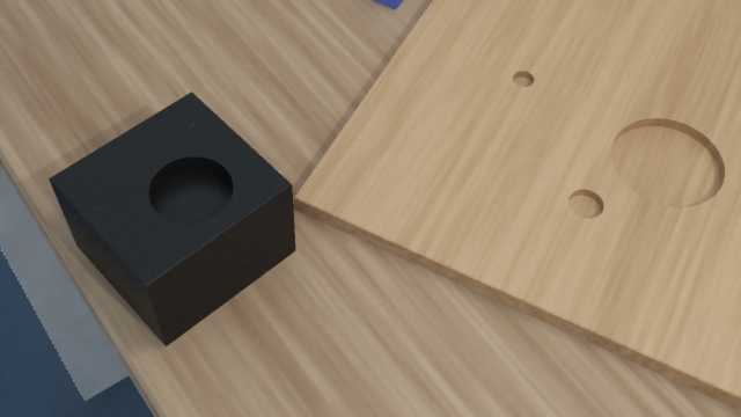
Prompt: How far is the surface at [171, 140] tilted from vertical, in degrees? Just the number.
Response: 90

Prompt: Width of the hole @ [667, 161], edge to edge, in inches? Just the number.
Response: 1.8

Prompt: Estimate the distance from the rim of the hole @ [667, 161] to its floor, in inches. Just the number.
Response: 0.2

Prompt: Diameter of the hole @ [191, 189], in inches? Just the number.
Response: 1.1

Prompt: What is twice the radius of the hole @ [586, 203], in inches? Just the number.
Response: 0.6

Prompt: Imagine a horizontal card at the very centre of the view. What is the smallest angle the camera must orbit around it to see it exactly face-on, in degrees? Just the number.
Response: 35

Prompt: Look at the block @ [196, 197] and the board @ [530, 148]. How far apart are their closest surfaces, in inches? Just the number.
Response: 0.5

